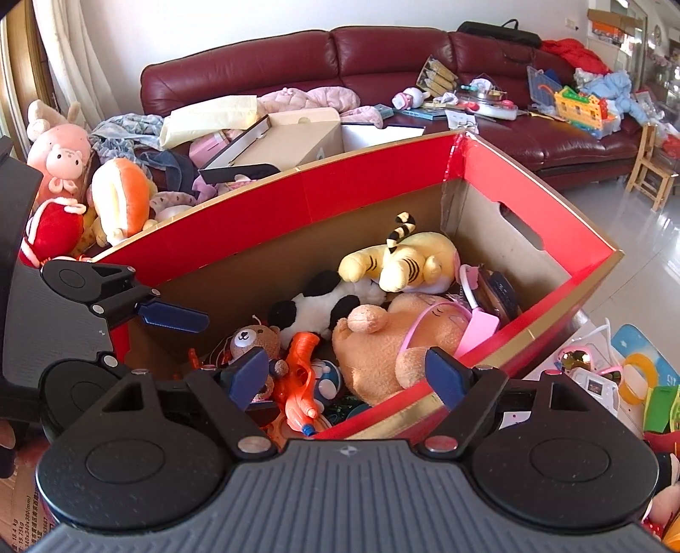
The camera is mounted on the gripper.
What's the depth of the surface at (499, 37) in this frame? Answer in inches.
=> 57.6
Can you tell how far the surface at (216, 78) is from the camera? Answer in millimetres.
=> 1094
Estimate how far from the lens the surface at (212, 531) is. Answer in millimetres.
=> 33
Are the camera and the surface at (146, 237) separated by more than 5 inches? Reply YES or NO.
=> YES.
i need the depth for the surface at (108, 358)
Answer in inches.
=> 4.4
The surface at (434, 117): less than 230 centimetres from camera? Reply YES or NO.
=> YES.
